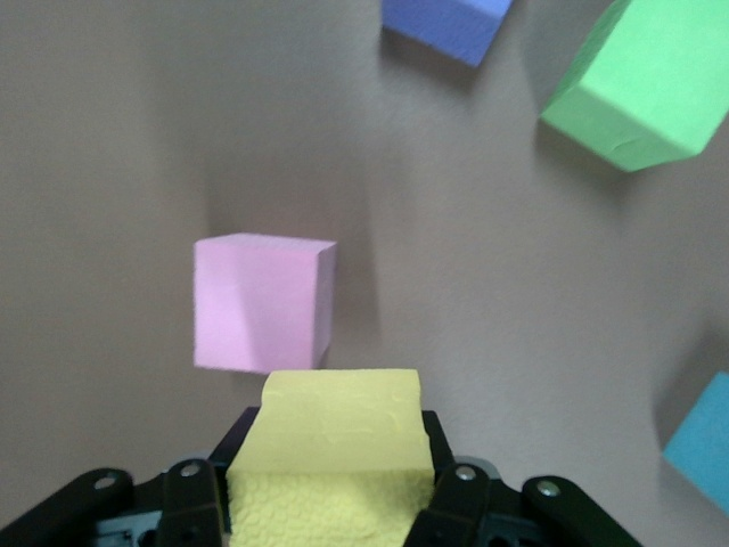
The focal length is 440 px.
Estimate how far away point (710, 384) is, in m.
0.261
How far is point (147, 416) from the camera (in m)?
0.289
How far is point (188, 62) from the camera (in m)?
0.255
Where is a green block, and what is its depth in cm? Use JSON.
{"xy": [641, 96], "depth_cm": 18.6}
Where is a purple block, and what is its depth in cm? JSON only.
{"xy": [457, 27], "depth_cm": 21.1}
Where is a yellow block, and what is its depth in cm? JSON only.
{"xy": [330, 470], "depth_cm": 12.0}
